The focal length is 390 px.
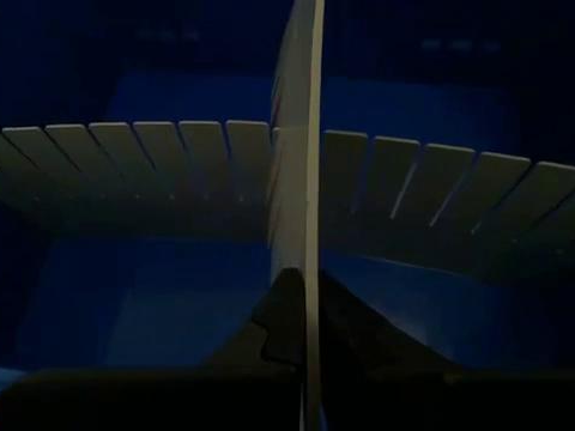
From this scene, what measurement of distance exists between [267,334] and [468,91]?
28.6 cm

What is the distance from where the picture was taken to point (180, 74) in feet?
1.005

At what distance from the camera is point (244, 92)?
11.61 inches

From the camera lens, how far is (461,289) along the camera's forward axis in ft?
0.745

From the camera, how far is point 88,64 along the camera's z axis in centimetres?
27.6

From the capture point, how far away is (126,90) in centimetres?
30.4

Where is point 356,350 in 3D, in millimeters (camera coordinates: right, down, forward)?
(11, 22, 64)

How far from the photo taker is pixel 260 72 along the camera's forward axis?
29.7cm

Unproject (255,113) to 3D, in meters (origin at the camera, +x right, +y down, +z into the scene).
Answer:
(-0.024, -0.076, 0.288)

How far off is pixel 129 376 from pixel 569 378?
40 mm

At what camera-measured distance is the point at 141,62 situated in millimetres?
304

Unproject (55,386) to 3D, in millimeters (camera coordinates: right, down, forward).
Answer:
(-21, 15, 34)

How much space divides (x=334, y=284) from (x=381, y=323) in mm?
21

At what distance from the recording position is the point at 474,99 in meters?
0.289

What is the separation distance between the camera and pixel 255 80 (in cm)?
29.9

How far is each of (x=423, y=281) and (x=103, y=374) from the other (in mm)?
219

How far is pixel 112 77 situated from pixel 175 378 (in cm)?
32.0
